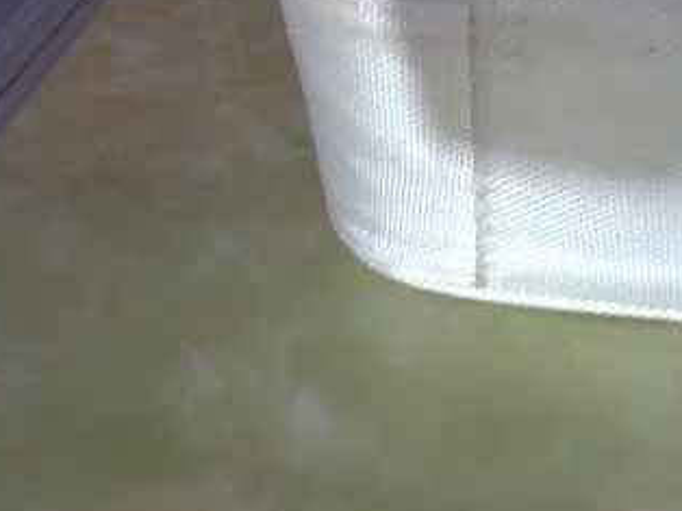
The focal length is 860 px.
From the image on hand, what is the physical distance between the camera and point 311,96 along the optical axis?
19.0 cm

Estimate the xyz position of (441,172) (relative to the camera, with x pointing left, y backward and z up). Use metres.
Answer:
(-0.021, -0.179, 0.017)

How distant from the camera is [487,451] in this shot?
18.1 centimetres

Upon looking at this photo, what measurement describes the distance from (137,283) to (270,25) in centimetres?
11.4

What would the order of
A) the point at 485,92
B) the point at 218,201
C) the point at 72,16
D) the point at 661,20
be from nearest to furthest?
the point at 661,20 < the point at 485,92 < the point at 218,201 < the point at 72,16

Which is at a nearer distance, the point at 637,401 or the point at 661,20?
the point at 661,20

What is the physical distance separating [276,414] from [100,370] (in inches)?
1.86

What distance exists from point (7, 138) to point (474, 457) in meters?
0.183

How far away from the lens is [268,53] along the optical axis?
287 mm

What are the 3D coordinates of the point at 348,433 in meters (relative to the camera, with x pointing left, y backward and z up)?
(-0.002, -0.189, -0.040)

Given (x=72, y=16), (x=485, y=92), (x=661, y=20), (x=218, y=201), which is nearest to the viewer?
(x=661, y=20)

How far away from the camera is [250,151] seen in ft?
0.842

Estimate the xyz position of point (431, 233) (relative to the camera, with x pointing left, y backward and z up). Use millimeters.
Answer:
(-21, -194, 5)

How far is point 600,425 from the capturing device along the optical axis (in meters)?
0.181

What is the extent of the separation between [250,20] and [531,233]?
15.8 cm

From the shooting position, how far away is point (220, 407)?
0.652 feet

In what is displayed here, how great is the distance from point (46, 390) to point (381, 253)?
0.088m

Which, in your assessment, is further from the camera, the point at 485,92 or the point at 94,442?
the point at 94,442

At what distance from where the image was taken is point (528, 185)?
0.567 feet

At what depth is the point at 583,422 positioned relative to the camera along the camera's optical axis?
7.17 inches

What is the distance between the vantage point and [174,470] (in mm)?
190

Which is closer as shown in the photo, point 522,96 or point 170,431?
point 522,96

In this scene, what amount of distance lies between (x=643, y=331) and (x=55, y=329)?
146 millimetres
